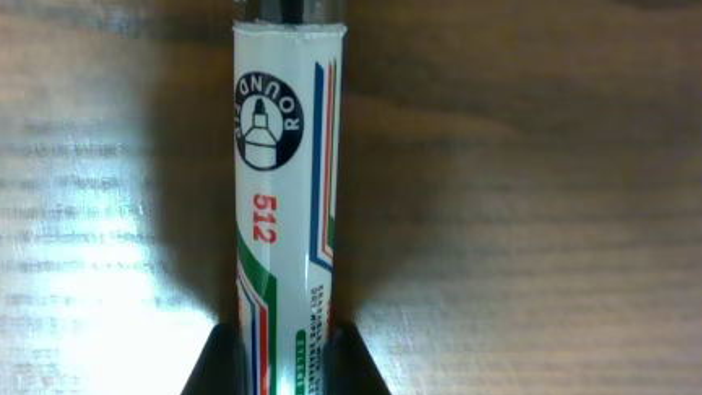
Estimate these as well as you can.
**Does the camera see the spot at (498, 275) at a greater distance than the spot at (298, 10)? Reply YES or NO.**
YES.

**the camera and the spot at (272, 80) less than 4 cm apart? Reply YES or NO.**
NO.

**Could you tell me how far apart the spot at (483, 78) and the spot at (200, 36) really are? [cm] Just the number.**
5

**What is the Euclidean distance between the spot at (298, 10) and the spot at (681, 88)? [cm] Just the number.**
6

